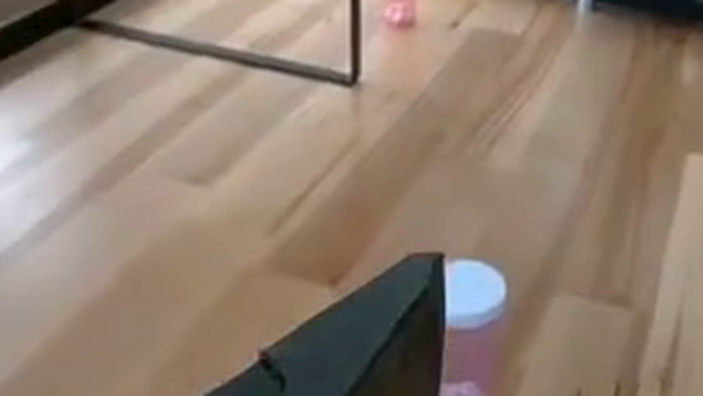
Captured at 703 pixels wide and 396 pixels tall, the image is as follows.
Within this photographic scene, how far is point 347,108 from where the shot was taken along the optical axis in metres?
0.51

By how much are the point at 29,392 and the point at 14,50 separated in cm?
29.4

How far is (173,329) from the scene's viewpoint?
36.5 centimetres

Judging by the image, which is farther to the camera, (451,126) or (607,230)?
(451,126)

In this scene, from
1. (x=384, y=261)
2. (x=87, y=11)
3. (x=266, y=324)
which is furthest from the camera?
(x=87, y=11)

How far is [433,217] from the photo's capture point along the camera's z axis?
0.41m

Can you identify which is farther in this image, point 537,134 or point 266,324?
point 537,134

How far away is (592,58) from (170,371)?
0.35 metres

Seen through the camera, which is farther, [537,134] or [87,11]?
[87,11]

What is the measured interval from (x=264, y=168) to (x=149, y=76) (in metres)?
0.13

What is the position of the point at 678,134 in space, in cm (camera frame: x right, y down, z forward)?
(19.2, -3.7, 47.2)

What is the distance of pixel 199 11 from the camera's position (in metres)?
0.62

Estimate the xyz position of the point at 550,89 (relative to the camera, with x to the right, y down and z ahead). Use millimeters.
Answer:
(125, -68, 518)

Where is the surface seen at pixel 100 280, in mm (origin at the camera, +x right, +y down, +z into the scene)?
(-103, 34, 392)

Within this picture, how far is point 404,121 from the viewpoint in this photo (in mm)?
492

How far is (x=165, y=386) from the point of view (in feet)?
1.12

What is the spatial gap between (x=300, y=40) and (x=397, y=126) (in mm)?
131

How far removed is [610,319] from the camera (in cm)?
35.1

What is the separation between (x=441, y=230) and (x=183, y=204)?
0.12 m

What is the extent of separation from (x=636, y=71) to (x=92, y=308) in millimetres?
355

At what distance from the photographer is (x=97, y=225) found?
1.387ft

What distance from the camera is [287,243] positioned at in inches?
15.91

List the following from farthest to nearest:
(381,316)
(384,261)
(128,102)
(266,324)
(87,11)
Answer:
(87,11), (128,102), (384,261), (266,324), (381,316)
